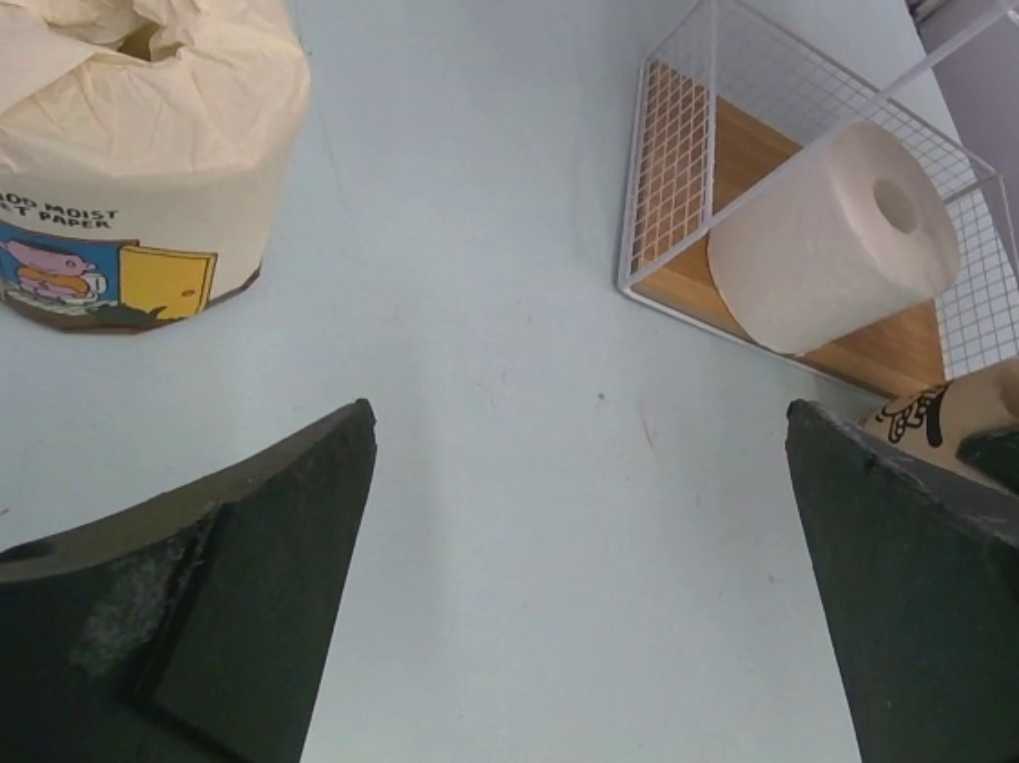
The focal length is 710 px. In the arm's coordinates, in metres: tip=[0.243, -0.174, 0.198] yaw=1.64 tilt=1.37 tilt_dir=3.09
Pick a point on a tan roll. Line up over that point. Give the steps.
Tan roll: pixel (1009, 392)
Where the gripper would land: (350, 546)
Error right in the image ≈ 0.318 m
Error up in the image ≈ 0.090 m
Image right, in the arm's axes = (cos(yaw), sin(yaw)) = (cos(1.64), sin(1.64)) = (-0.069, 0.998)
Image up, in the arm's axes = (-sin(yaw), cos(yaw)) = (-0.998, -0.069)
Move = error right * image right + error up * image up = 0.318 * (-0.069, 0.998) + 0.090 * (-0.998, -0.069) = (-0.112, 0.311) m
Goal = tip + move = (0.243, -0.174) + (-0.112, 0.311) = (0.131, 0.137) m
Length of the move = sqrt((-0.112)^2 + 0.311^2) = 0.331 m
Lined up before the move (within 0.02 m)? 0.331 >= 0.02, so no
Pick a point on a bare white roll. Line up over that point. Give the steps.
Bare white roll: pixel (844, 245)
Where the gripper would land: (350, 546)
Error right in the image ≈ 0.208 m
Error up in the image ≈ 0.155 m
Image right, in the arm's axes = (cos(yaw), sin(yaw)) = (cos(1.64), sin(1.64)) = (-0.069, 0.998)
Image up, in the arm's axes = (-sin(yaw), cos(yaw)) = (-0.998, -0.069)
Move = error right * image right + error up * image up = 0.208 * (-0.069, 0.998) + 0.155 * (-0.998, -0.069) = (-0.169, 0.197) m
Goal = tip + move = (0.243, -0.174) + (-0.169, 0.197) = (0.074, 0.023) m
Length of the move = sqrt((-0.169)^2 + 0.197^2) = 0.260 m
Lined up before the move (within 0.02 m)? 0.260 >= 0.02, so no
